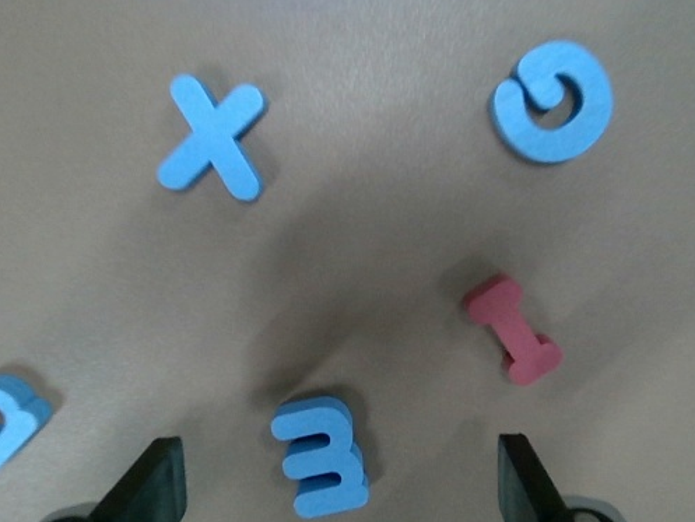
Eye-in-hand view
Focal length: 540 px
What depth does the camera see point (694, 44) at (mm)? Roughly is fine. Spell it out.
one hundred forty-six millimetres
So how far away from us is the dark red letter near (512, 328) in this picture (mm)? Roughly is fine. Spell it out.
one hundred fifty-eight millimetres
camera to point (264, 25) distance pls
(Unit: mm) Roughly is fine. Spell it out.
one hundred forty-nine millimetres
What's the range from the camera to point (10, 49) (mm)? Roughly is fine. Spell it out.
one hundred fifty-three millimetres
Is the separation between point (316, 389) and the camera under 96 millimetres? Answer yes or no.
no
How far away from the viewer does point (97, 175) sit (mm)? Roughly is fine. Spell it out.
one hundred fifty-nine millimetres
